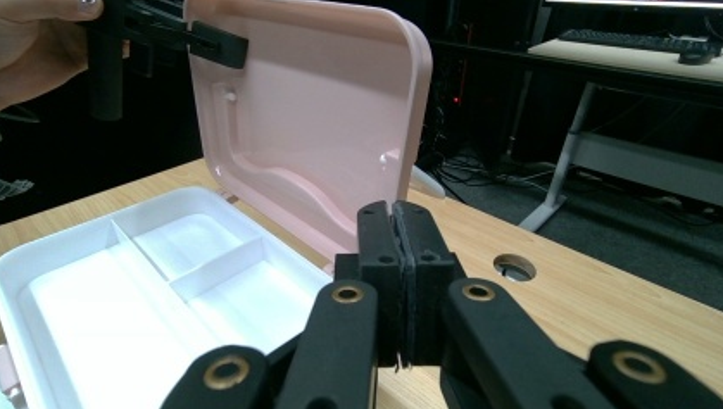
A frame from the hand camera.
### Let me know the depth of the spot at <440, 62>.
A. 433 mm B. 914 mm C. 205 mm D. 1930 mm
D

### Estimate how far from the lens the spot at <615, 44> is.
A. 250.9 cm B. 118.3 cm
B

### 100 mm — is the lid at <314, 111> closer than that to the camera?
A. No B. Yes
A

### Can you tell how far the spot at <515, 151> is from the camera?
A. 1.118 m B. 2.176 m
B

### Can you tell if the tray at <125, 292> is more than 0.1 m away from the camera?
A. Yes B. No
A

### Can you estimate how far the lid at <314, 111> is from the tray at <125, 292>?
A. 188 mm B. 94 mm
A

